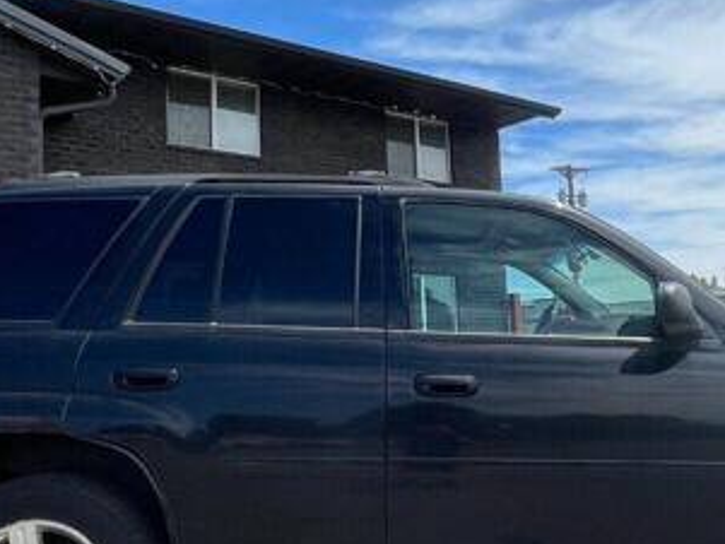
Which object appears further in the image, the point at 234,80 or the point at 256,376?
the point at 234,80

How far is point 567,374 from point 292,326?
3.27 ft

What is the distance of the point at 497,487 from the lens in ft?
11.4

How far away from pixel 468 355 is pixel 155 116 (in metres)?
9.98

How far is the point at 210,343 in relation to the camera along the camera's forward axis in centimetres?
364

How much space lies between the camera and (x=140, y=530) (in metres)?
3.55

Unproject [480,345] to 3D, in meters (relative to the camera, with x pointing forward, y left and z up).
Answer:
(3.60, -0.42, -0.26)

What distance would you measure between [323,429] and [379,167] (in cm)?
1164

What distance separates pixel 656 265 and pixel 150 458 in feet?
6.44

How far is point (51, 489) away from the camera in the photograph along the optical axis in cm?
357

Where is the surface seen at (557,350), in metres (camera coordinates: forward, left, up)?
(3.58, -0.70, -0.28)

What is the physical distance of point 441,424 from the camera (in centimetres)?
350

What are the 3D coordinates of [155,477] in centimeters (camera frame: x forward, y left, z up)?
(354, 71, -71)

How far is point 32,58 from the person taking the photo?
9.24m

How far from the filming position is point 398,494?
348 cm

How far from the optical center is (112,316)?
3.72 meters

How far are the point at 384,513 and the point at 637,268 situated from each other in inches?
51.3

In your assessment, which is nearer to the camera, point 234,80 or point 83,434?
point 83,434

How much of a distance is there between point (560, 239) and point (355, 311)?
0.85 meters

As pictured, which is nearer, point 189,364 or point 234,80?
point 189,364

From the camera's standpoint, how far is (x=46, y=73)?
9518 millimetres
